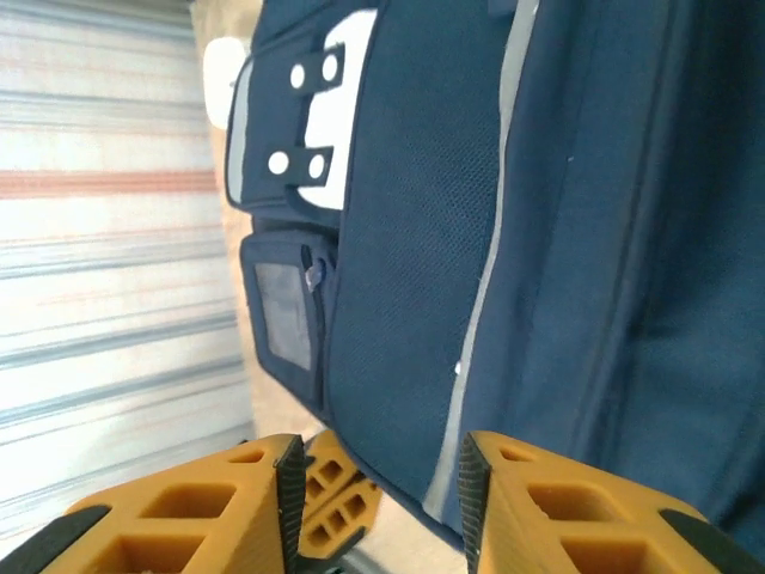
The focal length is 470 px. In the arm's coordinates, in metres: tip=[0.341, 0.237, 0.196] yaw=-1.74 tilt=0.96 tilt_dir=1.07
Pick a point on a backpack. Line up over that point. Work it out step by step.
Backpack: at (418, 239)
Where the gripper would land: (614, 368)
Offset right in the picture ~ -0.094 m
Offset up in the picture ~ 0.035 m
Picture right, in the arm's axes = (cos(yaw), sin(yaw)) = (cos(-1.74), sin(-1.74)) = (-0.168, -0.986)
Picture up, in the arm's axes = (-sin(yaw), cos(yaw)) = (0.986, -0.168)
Move = offset right * picture right + offset up * picture up = -0.094 * (-0.168, -0.986) + 0.035 * (0.986, -0.168) = (0.050, 0.087) m
New position = tip + move = (0.341, 0.237) + (0.050, 0.087) = (0.391, 0.324) m
Length of the move = sqrt(0.050**2 + 0.087**2) = 0.100 m
Lined up before the move (within 0.02 m)? 0.100 >= 0.02, so no
